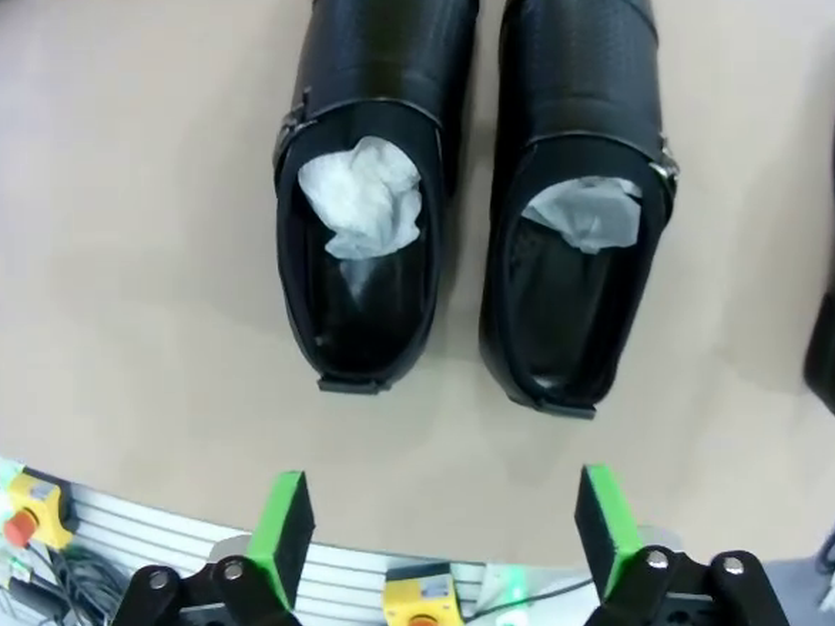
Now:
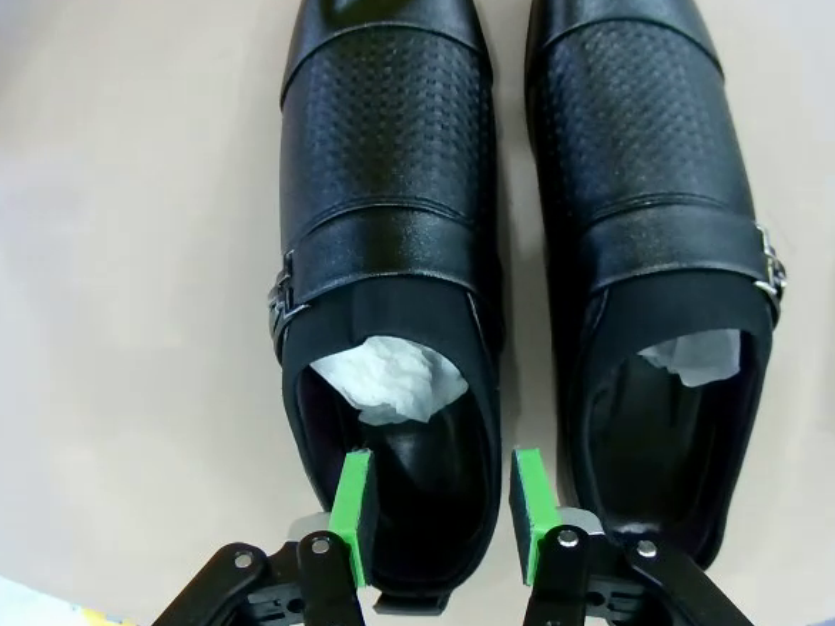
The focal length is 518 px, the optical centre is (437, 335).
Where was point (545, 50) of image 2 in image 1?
out of view
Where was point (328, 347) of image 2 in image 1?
[324, 149]
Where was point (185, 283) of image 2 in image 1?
[191, 134]
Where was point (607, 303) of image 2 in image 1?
[535, 154]
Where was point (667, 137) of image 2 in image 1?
[600, 60]
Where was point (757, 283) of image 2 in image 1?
[652, 164]
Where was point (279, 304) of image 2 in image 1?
[292, 123]
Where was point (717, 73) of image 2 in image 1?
[651, 36]
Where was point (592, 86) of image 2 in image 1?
[551, 21]
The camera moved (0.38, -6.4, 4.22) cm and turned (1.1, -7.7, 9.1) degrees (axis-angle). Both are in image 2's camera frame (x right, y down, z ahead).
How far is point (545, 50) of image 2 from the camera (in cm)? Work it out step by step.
Same point in image 1: out of view, so can't triangulate
Estimated depth ≈ 16.6 cm
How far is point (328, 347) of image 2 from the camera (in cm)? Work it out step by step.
Same point in image 1: (324, 149)
Lens distortion: too large to triangulate
Estimated depth ≈ 14.4 cm
